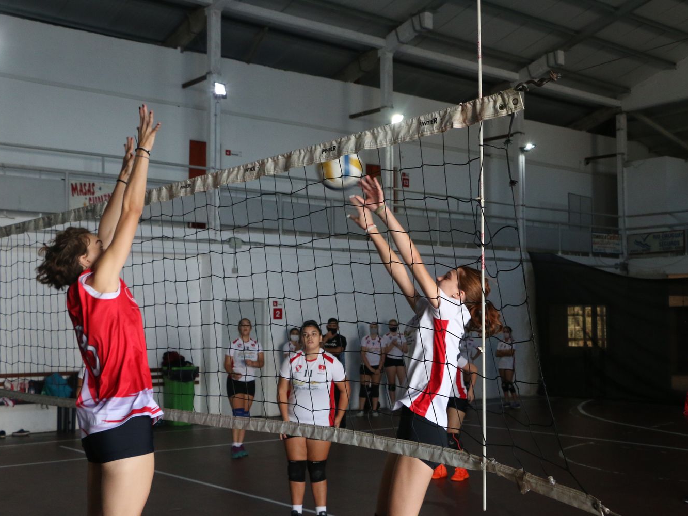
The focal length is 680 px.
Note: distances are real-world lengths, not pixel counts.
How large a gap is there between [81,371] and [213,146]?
168 inches

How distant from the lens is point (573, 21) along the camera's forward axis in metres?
14.9

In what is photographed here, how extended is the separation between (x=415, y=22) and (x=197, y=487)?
1008cm

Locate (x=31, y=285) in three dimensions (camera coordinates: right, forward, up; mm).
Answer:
(-4597, 10011, -399)

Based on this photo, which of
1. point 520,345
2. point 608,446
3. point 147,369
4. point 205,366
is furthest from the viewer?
point 520,345

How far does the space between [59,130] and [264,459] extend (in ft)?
22.2

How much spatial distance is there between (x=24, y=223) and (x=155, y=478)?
2902 millimetres

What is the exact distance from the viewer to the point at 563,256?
16276mm

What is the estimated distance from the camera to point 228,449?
8.65 metres

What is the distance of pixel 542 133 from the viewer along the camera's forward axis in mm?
18027

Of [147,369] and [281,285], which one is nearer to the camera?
[147,369]

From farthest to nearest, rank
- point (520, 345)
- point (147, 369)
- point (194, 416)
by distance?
1. point (520, 345)
2. point (194, 416)
3. point (147, 369)

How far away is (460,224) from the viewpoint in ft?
51.3

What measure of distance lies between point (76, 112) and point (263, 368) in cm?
538

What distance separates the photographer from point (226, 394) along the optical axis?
33.7 feet

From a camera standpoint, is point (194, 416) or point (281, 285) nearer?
point (194, 416)

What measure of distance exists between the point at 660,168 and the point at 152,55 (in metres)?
12.8

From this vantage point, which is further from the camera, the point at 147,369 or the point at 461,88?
the point at 461,88

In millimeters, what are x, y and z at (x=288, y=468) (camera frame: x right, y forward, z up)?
(-390, 4813, -1484)

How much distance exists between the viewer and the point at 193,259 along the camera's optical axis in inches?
448

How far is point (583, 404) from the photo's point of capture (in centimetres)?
1333

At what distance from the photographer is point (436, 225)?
49.7 ft

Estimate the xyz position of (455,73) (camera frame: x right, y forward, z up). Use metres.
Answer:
(2.63, 16.15, 4.36)
